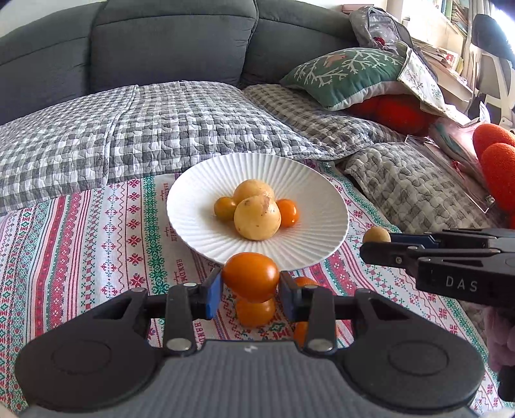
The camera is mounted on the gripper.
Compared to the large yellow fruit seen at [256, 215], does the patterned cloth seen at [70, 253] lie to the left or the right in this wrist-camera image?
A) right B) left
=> B) left
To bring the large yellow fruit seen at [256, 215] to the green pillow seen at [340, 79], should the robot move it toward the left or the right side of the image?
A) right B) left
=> A) right
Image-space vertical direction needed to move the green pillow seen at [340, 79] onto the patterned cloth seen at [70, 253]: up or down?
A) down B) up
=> A) down
